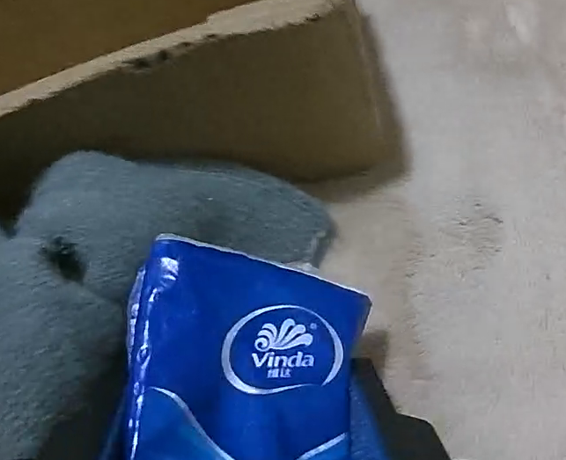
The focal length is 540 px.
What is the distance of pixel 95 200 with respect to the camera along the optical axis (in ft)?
0.420

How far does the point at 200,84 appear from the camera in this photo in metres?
0.137

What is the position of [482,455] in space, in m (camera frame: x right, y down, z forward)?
(0.050, 0.054, 0.118)

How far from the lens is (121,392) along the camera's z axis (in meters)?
0.102

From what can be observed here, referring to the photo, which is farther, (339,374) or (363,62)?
(363,62)

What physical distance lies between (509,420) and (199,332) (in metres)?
0.080

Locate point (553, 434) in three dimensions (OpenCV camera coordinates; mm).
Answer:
(67, 50, 115)

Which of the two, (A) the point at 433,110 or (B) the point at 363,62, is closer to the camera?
(B) the point at 363,62

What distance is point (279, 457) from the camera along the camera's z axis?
3.92 inches

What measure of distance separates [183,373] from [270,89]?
7.8cm

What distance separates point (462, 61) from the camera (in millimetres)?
193

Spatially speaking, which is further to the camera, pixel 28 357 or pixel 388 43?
pixel 388 43

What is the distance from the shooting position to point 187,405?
0.326 ft

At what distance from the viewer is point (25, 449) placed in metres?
0.097

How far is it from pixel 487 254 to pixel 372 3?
0.448 ft

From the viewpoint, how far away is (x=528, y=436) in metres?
0.117

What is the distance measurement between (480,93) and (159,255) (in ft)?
0.433

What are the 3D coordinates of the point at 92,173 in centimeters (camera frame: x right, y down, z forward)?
(-5.0, -1.5, 13.6)

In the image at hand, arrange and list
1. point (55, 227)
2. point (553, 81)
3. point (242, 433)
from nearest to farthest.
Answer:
point (242, 433)
point (55, 227)
point (553, 81)

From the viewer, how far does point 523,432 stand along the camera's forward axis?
0.118 meters

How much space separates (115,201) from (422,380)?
0.090m

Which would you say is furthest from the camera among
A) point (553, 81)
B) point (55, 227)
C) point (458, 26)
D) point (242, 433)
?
point (458, 26)
